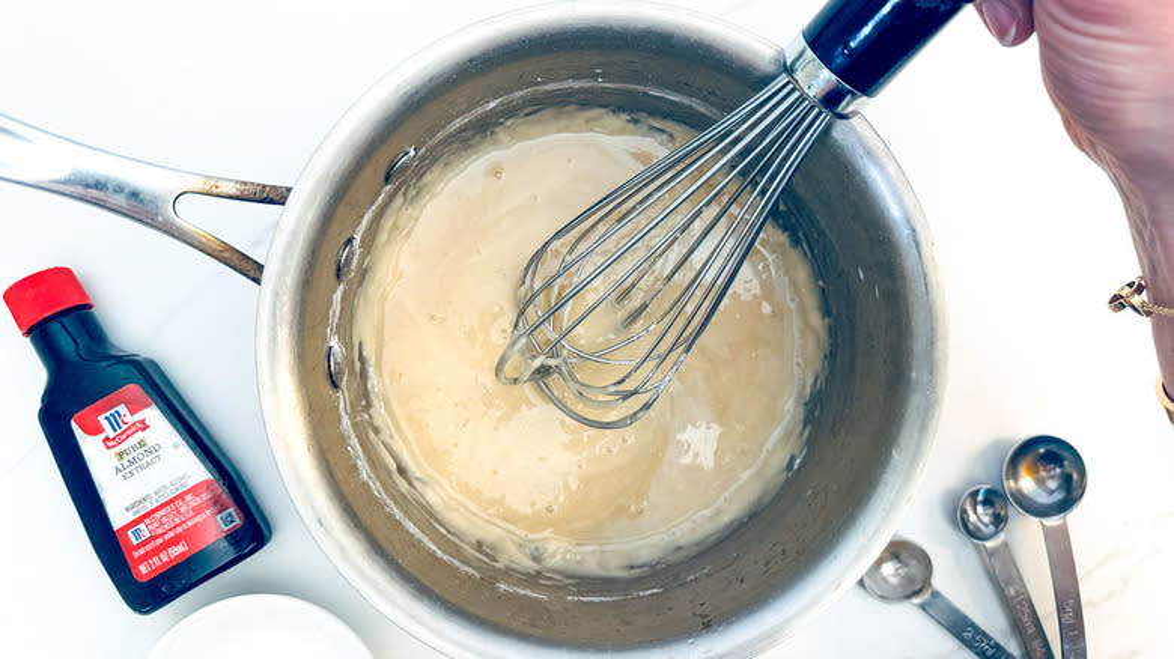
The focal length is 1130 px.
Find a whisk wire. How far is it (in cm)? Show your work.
Location: (653, 262)
Edge pixels: (542, 388), (801, 94)
Size in the image = sqrt((801 - 542)**2 + (388 - 94)**2) = 392 px
Physical size ~ 12.1 cm
Distance from the camera = focal length * physical size / size in the image = 1130 * 12.1 / 392 = 34.9 cm
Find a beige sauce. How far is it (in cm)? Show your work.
Location: (518, 429)
Edge pixels: (392, 203), (739, 519)
Size in the image = sqrt((739 - 392)**2 + (519 - 203)**2) = 469 px
Physical size ~ 14.7 cm
Distance from the camera = focal length * physical size / size in the image = 1130 * 14.7 / 469 = 35.4 cm
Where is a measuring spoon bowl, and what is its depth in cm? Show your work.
Location: (1045, 477)
Edge pixels: (1012, 450), (1078, 503)
Size in the image = sqrt((1078 - 1012)**2 + (503 - 450)**2) = 85 px
Physical size ~ 2.9 cm
Distance from the camera = focal length * physical size / size in the image = 1130 * 2.9 / 85 = 38.6 cm
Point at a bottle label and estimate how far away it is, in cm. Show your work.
Location: (151, 483)
Edge pixels: (103, 399), (191, 554)
Size in the image = sqrt((191 - 103)**2 + (554 - 399)**2) = 178 px
Physical size ~ 5.9 cm
Distance from the camera = focal length * physical size / size in the image = 1130 * 5.9 / 178 = 37.5 cm
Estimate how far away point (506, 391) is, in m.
0.353
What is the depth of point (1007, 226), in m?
0.395
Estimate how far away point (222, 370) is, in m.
0.390
